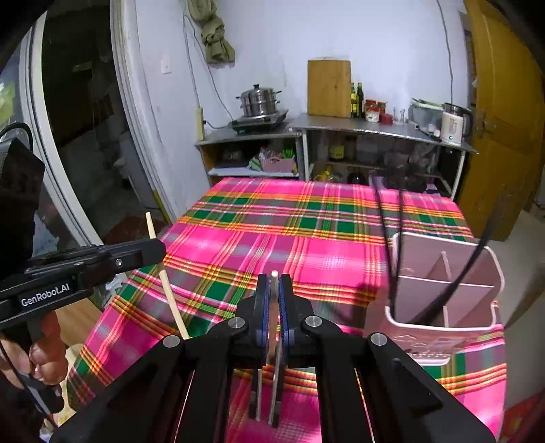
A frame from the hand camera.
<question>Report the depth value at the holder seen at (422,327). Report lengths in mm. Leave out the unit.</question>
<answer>138</answer>
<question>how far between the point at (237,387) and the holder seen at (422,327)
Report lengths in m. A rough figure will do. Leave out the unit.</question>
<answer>0.23</answer>
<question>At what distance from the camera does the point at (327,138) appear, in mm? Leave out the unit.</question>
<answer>1340</answer>
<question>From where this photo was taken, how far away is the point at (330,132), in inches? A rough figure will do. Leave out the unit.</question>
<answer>51</answer>
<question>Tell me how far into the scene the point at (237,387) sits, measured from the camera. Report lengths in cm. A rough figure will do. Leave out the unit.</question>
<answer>21</answer>
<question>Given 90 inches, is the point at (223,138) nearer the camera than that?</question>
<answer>Yes.</answer>
